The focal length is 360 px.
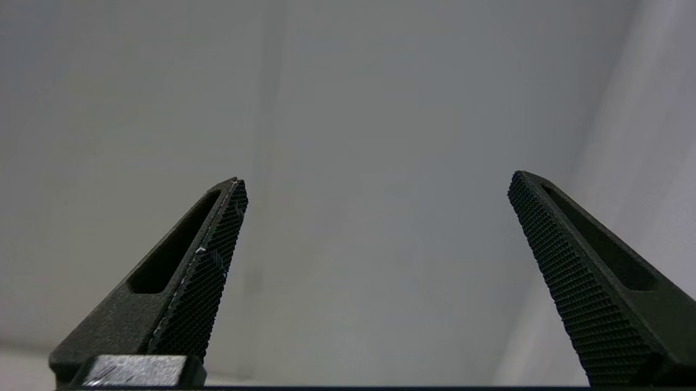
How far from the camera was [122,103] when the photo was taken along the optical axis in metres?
0.412

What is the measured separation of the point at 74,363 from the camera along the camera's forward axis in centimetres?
6.2

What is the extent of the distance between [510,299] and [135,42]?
575 mm

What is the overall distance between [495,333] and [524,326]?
42mm

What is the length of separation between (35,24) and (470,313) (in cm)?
64.0

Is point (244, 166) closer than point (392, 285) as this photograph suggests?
Yes

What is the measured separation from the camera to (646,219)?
35.7cm

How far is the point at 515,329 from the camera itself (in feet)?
1.706

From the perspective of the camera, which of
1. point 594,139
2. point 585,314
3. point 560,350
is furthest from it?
point 560,350

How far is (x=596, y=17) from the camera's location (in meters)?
0.372

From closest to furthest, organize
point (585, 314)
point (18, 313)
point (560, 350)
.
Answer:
point (585, 314)
point (560, 350)
point (18, 313)

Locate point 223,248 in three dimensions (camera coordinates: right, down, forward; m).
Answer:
(-0.037, 0.014, 0.102)

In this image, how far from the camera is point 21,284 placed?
503 millimetres

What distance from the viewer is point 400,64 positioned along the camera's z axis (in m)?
0.393

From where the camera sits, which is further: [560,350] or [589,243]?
[560,350]

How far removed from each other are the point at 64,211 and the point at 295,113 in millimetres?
336

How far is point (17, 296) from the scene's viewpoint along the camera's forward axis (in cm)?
51.1

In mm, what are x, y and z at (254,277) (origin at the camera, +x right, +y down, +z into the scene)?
(-134, 108, 492)

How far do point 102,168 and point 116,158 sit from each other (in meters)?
0.025

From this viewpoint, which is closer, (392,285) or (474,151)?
(474,151)

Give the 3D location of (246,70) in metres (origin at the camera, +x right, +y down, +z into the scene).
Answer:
(-0.117, -0.146, 0.397)

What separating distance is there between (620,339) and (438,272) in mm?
425

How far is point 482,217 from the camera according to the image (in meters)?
0.457
